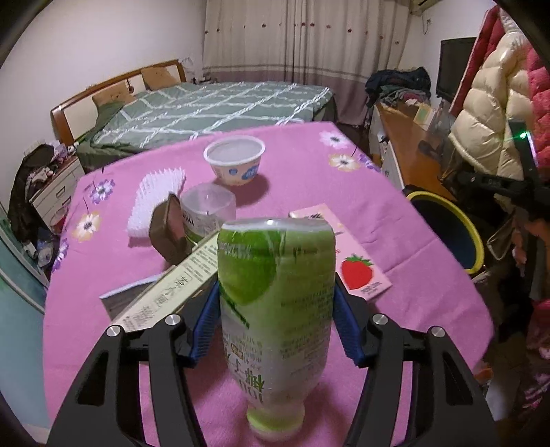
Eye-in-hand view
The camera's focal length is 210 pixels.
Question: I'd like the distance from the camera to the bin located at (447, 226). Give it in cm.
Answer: About 40.5 cm.

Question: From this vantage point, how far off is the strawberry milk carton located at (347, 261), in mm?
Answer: Close to 180 mm.

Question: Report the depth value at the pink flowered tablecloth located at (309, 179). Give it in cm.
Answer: Approximately 33.6 cm.

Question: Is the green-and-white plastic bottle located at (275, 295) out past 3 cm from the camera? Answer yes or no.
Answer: Yes.

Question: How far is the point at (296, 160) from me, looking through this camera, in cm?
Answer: Maybe 37.3 cm.

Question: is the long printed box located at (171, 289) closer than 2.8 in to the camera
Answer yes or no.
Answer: No.

